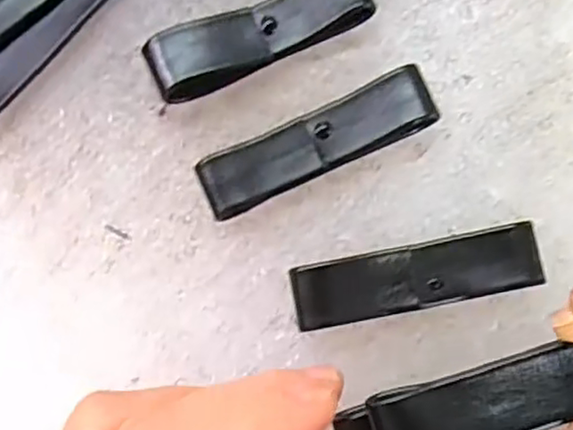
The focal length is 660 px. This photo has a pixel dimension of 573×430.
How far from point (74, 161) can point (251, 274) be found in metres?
0.059

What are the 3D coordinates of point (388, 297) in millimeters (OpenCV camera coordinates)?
(26, 21, 166)

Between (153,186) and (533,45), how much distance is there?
11.1cm

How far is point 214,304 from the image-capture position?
0.177 meters

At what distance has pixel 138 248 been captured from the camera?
0.594 ft

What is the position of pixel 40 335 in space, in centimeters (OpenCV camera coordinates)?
(-6.6, 3.2, 18.1)

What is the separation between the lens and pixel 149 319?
0.586 ft

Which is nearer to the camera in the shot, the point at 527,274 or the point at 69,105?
the point at 527,274

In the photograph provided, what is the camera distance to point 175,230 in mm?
181

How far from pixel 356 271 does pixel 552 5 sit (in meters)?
0.091

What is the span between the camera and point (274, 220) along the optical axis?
179 millimetres

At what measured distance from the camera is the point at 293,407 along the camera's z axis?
12.4 centimetres

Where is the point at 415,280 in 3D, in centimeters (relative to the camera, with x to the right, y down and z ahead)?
(3.3, 1.7, 16.7)

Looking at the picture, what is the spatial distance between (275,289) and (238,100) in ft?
0.176

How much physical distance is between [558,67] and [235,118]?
3.52 inches

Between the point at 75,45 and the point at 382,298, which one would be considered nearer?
the point at 382,298

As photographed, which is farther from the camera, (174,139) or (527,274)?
(174,139)

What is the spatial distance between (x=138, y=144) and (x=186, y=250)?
3.2 cm

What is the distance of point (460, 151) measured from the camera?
0.176 metres

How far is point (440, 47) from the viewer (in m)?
0.181

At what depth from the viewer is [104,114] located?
0.188 m
